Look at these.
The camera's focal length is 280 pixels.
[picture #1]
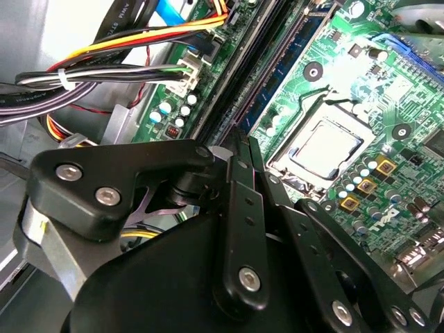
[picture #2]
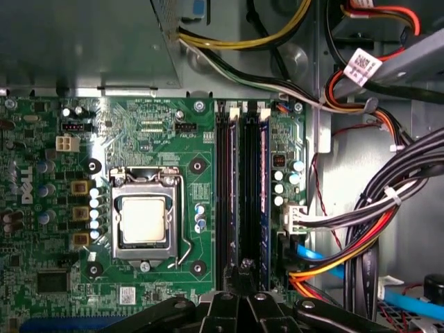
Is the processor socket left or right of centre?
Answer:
left
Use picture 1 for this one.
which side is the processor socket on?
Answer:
right
